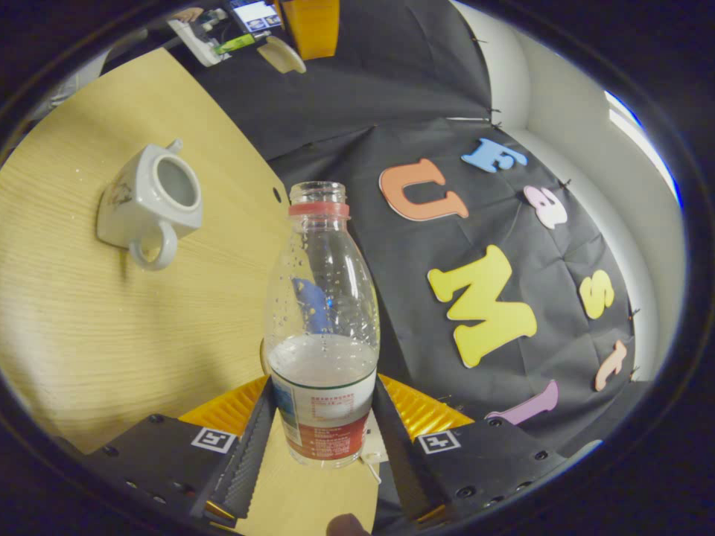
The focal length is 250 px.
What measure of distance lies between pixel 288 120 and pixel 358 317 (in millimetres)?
1054

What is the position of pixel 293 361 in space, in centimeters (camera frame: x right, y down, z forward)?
(-2.8, 4.7, 9.6)

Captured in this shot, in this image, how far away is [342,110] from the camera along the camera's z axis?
2.822 ft

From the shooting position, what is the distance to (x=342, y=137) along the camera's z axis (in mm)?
967

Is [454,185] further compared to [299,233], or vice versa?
[454,185]

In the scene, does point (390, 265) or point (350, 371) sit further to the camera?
point (390, 265)

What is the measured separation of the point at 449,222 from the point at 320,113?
0.757 m

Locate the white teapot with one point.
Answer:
[146, 202]

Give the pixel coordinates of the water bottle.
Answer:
[322,327]

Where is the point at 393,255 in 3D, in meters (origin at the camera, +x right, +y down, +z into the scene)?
(0.118, -0.045, 0.768)

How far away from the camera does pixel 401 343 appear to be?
25.68 inches

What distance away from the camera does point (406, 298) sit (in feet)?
2.323

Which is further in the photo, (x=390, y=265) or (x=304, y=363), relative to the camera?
(x=390, y=265)

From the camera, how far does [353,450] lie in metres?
0.112

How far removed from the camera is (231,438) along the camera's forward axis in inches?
2.14

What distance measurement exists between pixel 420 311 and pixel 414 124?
1.096 metres

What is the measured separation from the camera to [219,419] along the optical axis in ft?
0.230

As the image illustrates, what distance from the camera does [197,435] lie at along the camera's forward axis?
4.9 cm

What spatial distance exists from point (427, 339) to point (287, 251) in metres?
0.646
